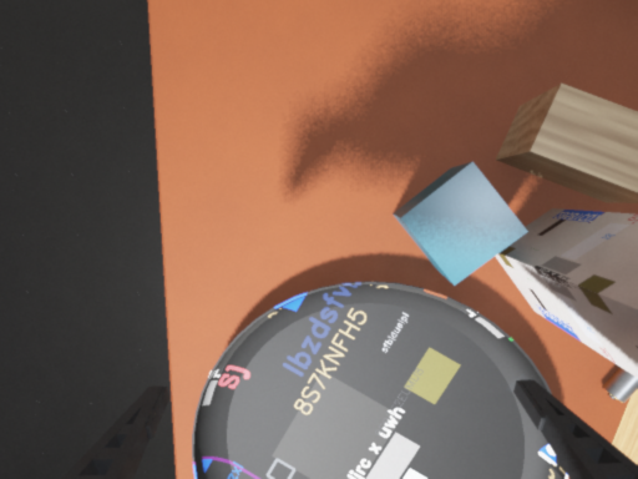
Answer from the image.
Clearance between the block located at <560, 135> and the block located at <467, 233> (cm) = 1.8 centimeters
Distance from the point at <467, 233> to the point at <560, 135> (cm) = 5.0 centimeters
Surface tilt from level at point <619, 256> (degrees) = 90°
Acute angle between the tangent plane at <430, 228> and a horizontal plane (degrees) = 0°
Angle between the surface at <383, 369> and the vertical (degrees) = 90°
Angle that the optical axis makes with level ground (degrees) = 82°
